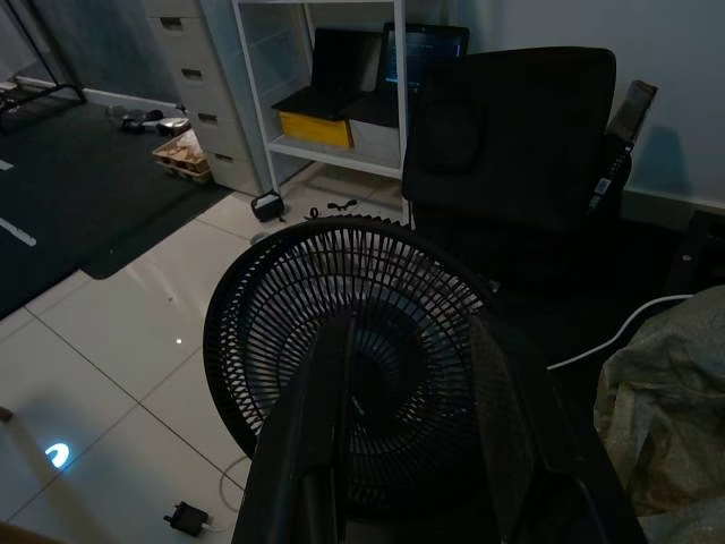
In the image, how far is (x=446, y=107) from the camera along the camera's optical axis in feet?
3.339

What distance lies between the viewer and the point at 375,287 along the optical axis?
418 millimetres

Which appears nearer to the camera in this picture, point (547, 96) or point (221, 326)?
point (221, 326)

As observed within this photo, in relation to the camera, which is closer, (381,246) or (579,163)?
(381,246)

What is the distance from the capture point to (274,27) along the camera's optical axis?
1.382 m

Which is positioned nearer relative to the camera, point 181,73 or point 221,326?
point 221,326

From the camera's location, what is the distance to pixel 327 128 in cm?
132.1

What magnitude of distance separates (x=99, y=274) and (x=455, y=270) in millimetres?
1367

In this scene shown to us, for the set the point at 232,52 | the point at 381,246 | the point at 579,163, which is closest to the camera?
the point at 381,246

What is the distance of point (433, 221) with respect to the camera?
1.129 metres

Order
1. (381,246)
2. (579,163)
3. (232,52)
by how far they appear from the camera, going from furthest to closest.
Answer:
(232,52) → (579,163) → (381,246)

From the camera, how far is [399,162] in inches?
47.96

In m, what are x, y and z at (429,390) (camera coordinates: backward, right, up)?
(-0.436, 0.062, -0.118)

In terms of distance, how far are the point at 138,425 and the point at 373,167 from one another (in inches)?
33.06

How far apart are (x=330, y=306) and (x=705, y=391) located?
0.374m

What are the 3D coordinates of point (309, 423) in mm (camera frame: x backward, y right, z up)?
(-70, -8, -24)

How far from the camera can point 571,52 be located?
0.848m

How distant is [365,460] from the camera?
466 millimetres

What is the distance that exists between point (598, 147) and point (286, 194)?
1.032 meters

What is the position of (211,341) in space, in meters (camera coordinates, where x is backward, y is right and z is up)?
(-0.445, -0.148, -0.073)

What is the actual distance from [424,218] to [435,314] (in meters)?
0.754

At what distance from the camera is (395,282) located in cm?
41.1
